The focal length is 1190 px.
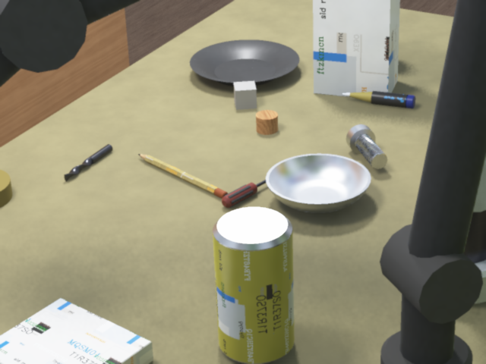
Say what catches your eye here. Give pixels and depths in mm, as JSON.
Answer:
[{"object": "screwdriver", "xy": [241, 194], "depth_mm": 1257}]

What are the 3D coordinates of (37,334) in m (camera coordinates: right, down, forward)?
(-0.178, 0.132, 1.032)

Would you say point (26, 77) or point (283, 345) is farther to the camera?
point (26, 77)

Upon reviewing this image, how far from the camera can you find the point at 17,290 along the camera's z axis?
1.130 metres

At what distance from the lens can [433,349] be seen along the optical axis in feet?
3.094

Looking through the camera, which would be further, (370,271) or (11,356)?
(370,271)

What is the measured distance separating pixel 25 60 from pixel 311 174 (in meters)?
0.600

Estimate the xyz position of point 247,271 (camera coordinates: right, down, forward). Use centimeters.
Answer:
(0.4, 7.3, 96.7)

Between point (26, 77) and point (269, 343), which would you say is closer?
point (269, 343)

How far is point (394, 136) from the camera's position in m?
1.388

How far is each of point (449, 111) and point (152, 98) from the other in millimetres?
696

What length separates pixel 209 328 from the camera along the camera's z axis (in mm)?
1066

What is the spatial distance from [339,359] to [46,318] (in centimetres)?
26.0

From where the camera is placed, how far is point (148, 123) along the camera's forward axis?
1.439 meters

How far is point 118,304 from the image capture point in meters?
1.105

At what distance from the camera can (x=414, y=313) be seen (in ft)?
3.059

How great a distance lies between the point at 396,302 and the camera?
1.092 m

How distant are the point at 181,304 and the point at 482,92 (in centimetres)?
38.3
